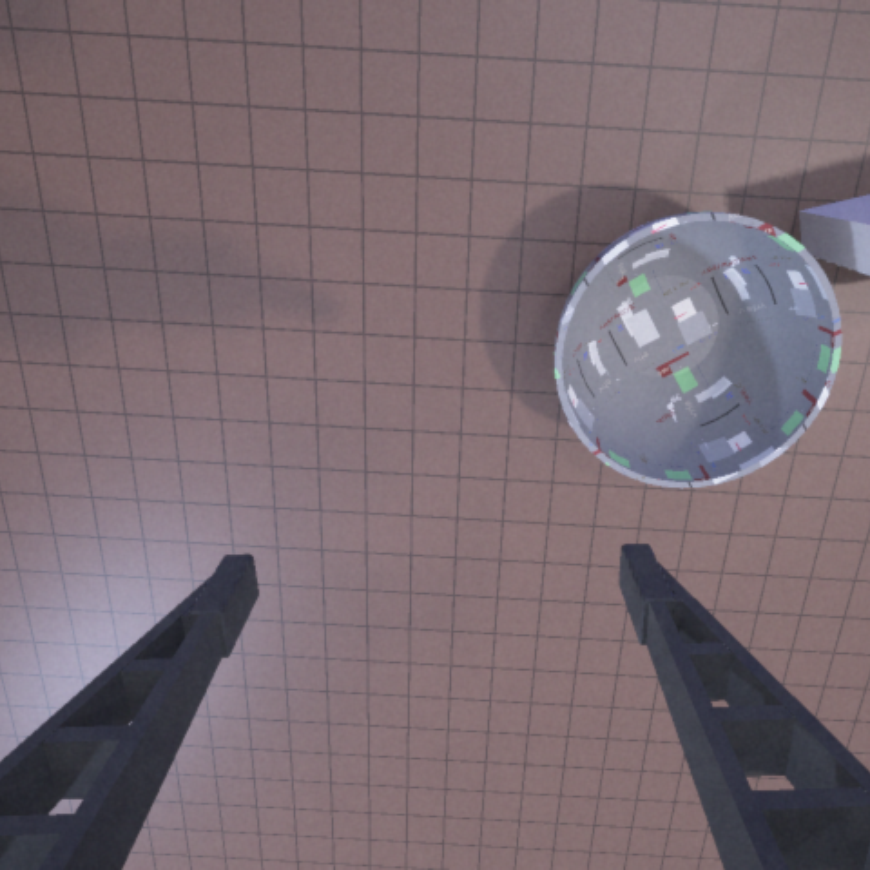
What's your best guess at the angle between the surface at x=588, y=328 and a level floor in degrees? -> 49
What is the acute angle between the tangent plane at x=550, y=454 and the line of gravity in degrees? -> 90
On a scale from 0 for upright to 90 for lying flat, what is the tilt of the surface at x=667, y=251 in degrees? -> 43
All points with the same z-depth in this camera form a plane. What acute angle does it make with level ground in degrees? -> 22
